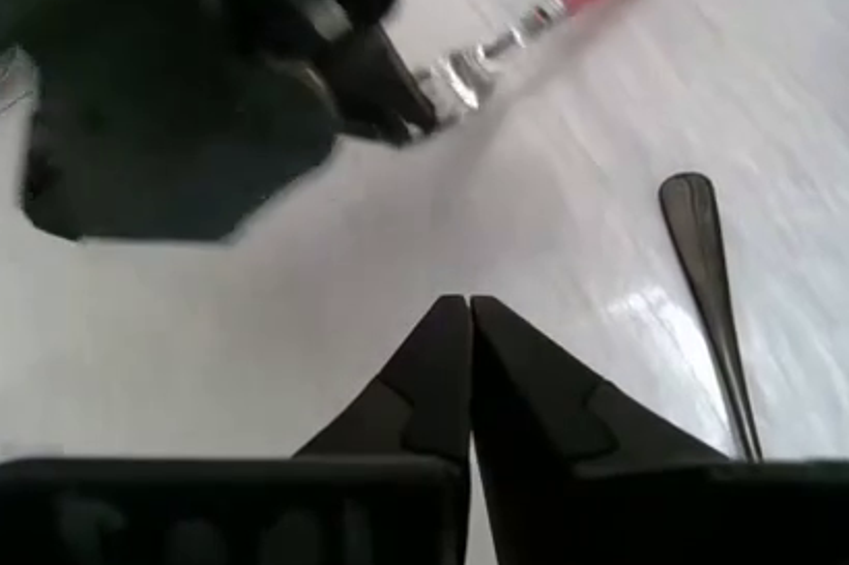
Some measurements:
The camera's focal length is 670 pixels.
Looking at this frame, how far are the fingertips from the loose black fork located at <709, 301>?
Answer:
15.7 centimeters
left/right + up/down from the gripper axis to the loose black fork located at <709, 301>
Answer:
right by 9.5 centimeters, down by 5.5 centimeters
